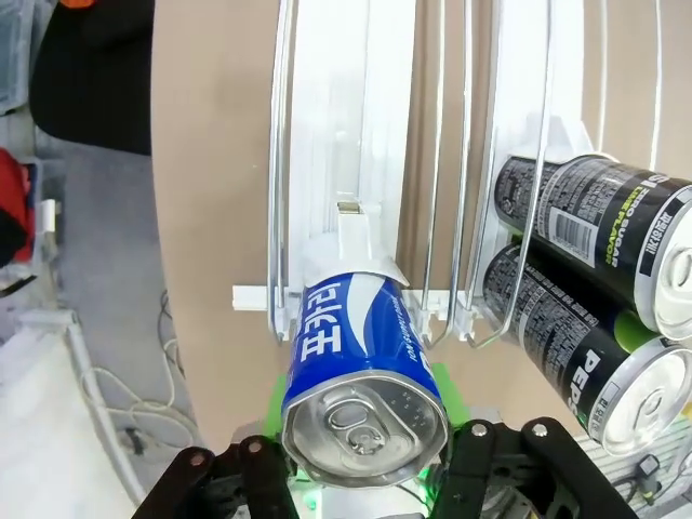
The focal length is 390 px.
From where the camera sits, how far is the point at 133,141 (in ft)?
2.15

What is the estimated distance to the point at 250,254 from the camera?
23.7cm

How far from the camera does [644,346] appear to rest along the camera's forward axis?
4.57 inches

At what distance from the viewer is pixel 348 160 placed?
216 mm

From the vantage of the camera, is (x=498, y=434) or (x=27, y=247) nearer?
(x=498, y=434)

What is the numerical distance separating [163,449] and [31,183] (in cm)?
118.5

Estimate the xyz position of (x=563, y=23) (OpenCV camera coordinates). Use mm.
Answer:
(136, -166, 188)

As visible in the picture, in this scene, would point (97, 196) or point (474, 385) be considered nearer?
point (474, 385)

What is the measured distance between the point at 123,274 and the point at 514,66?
130.8 cm

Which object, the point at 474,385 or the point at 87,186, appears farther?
the point at 87,186

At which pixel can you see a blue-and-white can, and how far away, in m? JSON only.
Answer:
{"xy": [353, 345], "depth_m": 0.119}

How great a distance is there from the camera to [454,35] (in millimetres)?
193

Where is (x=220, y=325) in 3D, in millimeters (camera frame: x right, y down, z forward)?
(-91, 31, 254)

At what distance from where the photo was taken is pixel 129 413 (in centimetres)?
136.9

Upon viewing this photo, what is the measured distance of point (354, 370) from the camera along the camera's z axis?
0.11 meters

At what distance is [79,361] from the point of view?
124.9 cm

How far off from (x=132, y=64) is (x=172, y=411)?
49.40 inches

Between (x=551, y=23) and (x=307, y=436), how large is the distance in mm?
261
